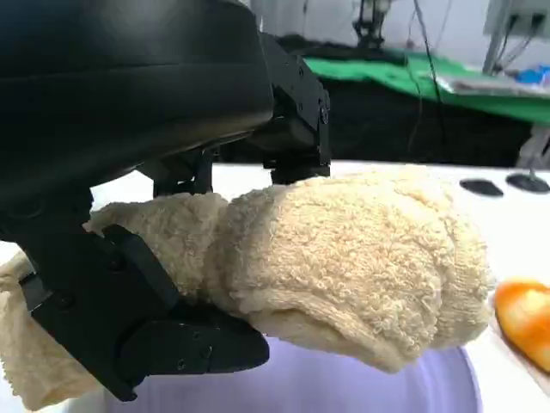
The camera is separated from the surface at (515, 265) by 31 centimeters.
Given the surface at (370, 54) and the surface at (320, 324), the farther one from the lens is the surface at (370, 54).
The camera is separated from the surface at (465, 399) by 17 centimeters.
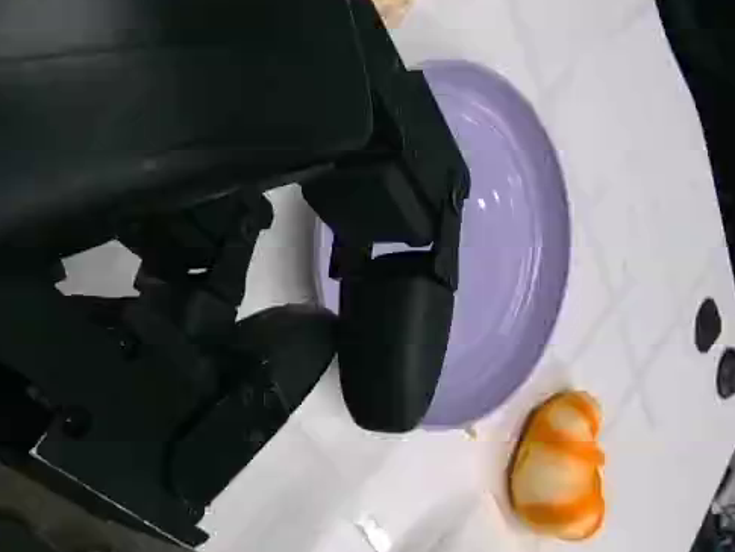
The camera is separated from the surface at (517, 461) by 40 centimeters.
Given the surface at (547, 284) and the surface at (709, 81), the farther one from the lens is the surface at (709, 81).
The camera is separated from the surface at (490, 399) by 35 centimeters.
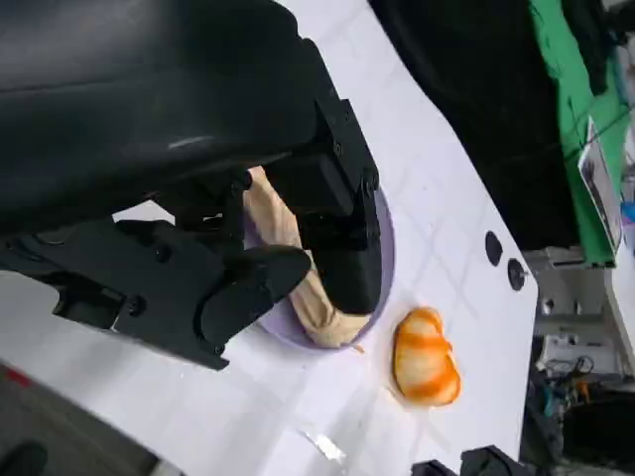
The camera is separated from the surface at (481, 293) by 57 centimeters.
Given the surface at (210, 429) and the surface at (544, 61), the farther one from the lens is the surface at (544, 61).
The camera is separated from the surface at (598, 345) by 150 centimeters.
